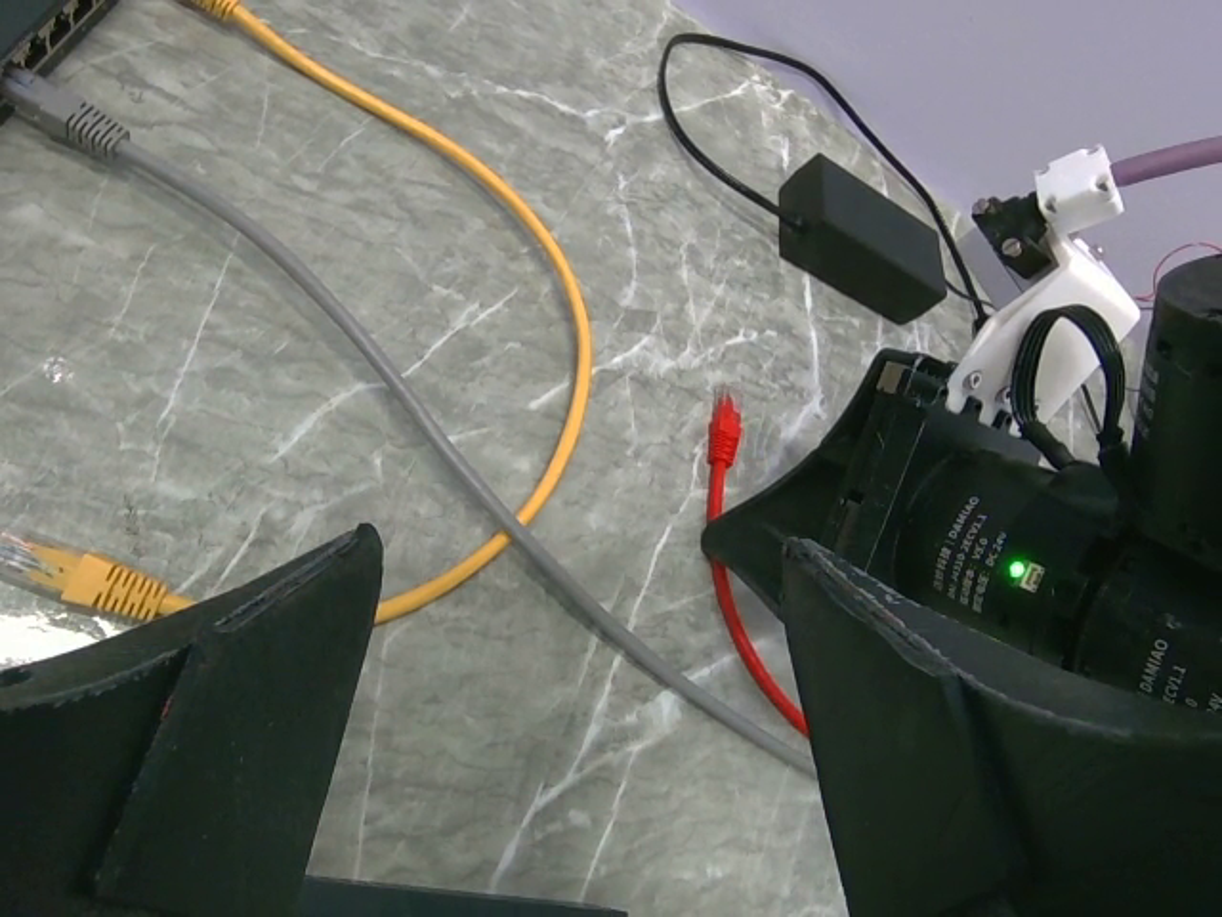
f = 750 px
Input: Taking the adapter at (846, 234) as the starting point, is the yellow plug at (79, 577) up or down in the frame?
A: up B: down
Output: B
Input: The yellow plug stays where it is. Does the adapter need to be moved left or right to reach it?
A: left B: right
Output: A
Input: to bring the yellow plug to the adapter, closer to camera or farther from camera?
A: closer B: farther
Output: B
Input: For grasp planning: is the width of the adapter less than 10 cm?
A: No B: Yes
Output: B
